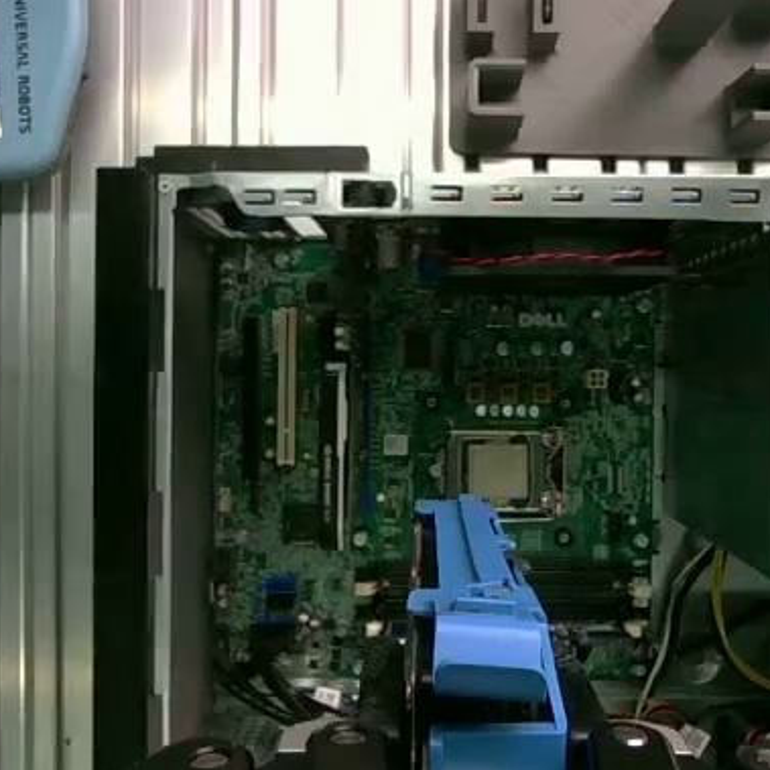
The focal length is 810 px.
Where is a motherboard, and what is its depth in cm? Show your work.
Position in the image: (387, 387)
Edge pixels: (218, 467), (653, 477)
Apparent size = √((653 − 218)² + (477 − 467)²) = 435 px
Physical size ≈ 24.2 cm
Distance from the camera = focal length × physical size / apparent size = 810 × 24.2 / 435 = 45.1 cm
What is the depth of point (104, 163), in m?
0.463
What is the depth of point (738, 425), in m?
0.350
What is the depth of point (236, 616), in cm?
44.3
